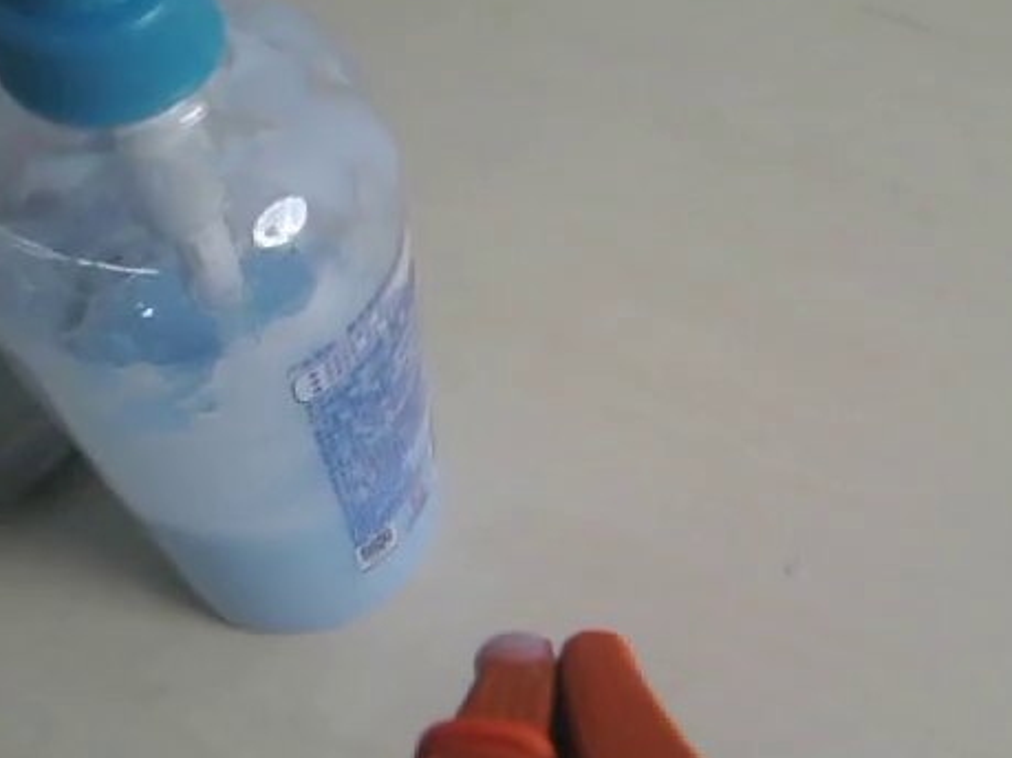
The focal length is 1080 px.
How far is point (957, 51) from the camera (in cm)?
46.4
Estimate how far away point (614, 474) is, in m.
0.366
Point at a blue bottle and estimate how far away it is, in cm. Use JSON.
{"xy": [162, 203], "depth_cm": 17.9}
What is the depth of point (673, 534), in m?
0.356
